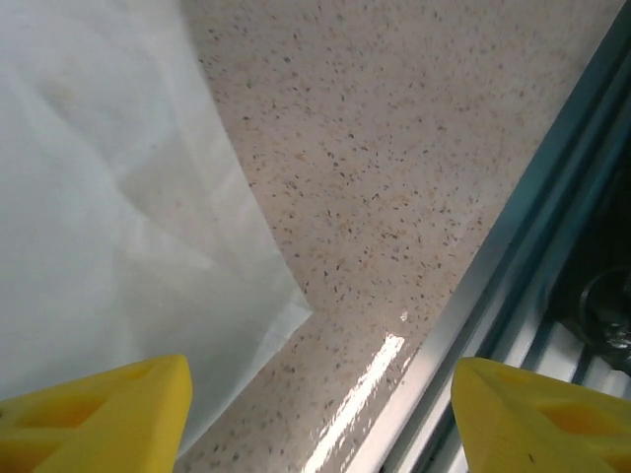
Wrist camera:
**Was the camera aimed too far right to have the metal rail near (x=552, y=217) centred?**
No.

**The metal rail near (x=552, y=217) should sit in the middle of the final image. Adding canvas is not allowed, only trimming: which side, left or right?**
Left.

